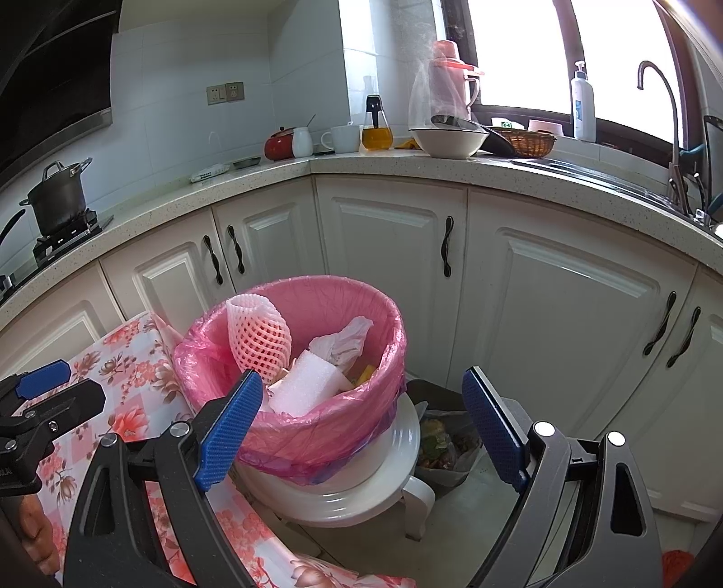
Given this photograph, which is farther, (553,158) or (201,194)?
(553,158)

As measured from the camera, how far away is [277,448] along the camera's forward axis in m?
0.202

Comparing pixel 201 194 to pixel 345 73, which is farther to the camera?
pixel 345 73

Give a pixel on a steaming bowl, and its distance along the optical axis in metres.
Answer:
[448,140], 0.396 metres

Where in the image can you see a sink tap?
(675, 126)

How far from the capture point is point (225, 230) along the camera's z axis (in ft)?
1.958

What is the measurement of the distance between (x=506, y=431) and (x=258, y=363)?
0.301m

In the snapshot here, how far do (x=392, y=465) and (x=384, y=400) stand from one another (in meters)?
0.179

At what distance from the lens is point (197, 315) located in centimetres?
60.9

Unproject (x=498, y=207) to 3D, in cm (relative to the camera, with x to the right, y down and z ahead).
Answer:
(22.9, -15.5, 41.6)

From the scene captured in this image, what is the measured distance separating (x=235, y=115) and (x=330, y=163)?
2.405 feet

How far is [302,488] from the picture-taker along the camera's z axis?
304mm

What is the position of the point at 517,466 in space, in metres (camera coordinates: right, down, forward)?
(0.047, 0.051, 0.064)

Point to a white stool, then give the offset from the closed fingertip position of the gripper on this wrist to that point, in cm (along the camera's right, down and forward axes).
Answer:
[352,493], offset (-1.5, 22.3, 17.8)

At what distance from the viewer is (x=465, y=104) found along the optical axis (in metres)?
0.668

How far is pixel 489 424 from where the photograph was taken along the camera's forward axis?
8.7cm

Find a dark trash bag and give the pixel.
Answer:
[445, 438]

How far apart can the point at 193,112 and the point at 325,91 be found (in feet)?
1.838

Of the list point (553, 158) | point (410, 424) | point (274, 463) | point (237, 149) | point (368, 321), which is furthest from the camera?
point (237, 149)

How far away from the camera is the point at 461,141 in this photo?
392mm

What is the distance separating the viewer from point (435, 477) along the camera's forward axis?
0.477 meters
